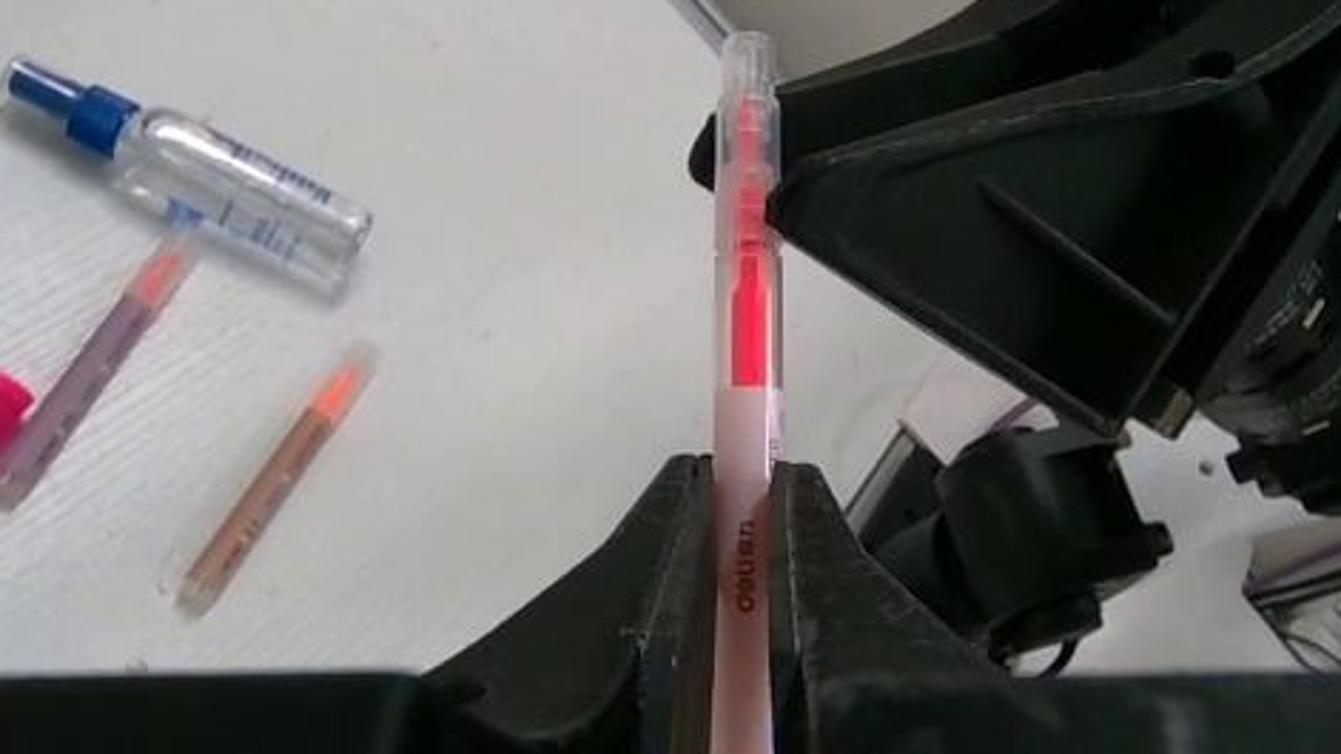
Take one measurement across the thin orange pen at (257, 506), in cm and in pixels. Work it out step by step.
True size ≈ 12.3 cm
Edge pixels: (185, 611), (370, 344)
Apparent size = √((370 - 185)² + (611 - 344)²) = 325 px
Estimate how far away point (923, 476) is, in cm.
61.2
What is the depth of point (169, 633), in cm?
35.1
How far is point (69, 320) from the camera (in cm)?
37.8
